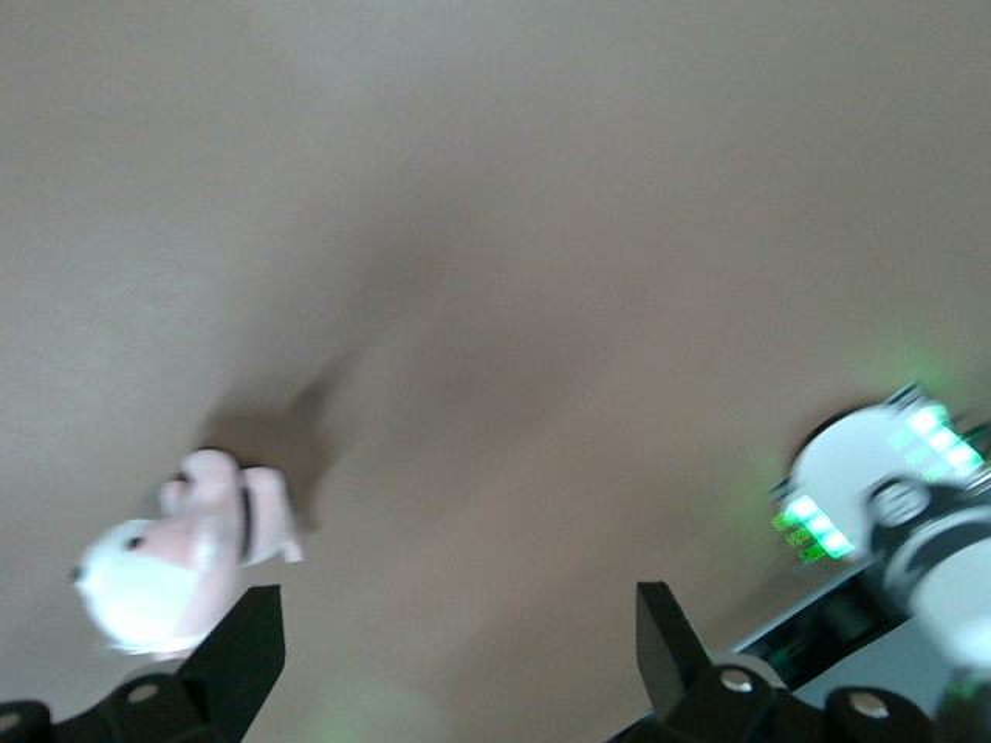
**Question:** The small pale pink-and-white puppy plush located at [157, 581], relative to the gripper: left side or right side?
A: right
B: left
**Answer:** B

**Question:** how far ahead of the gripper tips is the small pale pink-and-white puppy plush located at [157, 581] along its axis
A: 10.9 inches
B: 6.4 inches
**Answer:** A

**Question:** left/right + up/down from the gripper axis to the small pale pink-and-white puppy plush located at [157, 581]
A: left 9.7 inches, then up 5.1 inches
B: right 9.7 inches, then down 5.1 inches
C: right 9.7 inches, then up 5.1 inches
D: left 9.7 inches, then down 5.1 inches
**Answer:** D

